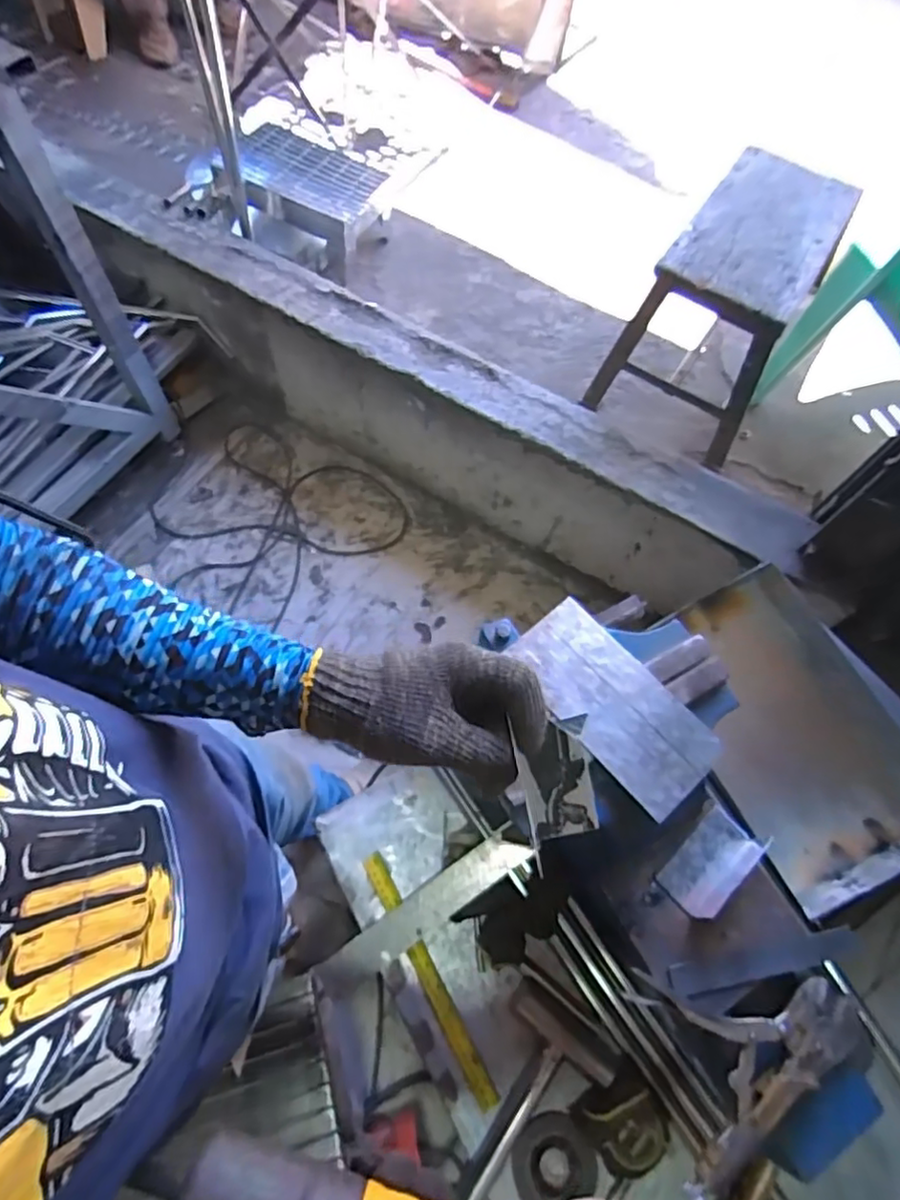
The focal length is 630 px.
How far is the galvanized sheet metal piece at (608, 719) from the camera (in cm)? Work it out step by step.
Endpoints: (533, 626), (695, 787)
Actual size ≈ 21.8 cm
Size in the image = √((695 − 533)² + (787 − 626)²) = 228 px
Depth = focal length × actual size ÷ size in the image = 630 × 21.8 ÷ 228 = 60.2 cm
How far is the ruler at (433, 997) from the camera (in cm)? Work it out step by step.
Endpoints: (369, 855), (492, 1109)
Actual size ≈ 32.6 cm
Size in the image = √((492 − 369)² + (1109 − 855)²) = 282 px
Depth = focal length × actual size ÷ size in the image = 630 × 32.6 ÷ 282 = 72.8 cm
